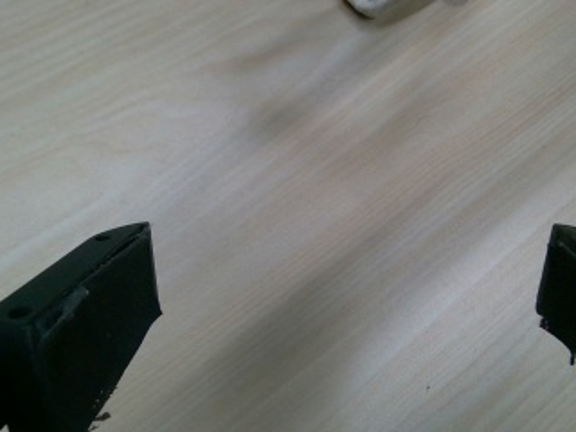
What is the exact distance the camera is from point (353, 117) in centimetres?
18.2

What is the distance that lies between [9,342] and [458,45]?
0.707 ft

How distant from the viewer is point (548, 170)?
0.592 ft

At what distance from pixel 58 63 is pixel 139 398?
0.149 meters

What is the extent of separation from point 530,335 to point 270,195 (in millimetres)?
126

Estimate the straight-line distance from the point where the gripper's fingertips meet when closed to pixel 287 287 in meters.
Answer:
0.056

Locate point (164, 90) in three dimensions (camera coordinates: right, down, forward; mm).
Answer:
(-56, -57, 181)

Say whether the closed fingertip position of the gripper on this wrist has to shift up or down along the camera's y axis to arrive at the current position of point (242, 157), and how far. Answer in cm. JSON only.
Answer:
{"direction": "up", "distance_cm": 3.3}

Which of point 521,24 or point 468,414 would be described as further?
point 521,24

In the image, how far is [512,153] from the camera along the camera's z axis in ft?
0.595

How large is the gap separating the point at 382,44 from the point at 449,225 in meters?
0.097

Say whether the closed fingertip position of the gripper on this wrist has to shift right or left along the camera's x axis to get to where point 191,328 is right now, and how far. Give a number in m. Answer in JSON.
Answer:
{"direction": "left", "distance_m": 0.054}

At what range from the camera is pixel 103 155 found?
172 millimetres

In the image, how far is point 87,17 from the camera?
189 millimetres

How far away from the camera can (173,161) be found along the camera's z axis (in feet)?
0.567

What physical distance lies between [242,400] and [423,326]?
7.8 cm

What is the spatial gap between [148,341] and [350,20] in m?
0.176

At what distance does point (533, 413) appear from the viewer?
15.2 cm

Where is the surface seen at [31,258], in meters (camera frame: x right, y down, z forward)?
(-0.101, 0.017, 0.160)

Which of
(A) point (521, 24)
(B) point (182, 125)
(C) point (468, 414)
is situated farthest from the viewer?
(A) point (521, 24)

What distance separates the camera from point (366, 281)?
6.43 inches

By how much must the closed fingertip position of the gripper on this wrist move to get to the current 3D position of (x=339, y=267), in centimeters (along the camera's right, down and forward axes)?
(0.5, 1.4, 5.2)

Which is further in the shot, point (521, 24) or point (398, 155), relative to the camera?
point (521, 24)

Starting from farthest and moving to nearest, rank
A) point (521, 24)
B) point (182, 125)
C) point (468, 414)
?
point (521, 24) > point (182, 125) > point (468, 414)

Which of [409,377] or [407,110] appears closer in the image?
[409,377]

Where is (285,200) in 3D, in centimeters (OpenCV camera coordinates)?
(-0.1, -0.7, 17.1)

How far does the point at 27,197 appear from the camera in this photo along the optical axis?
166mm
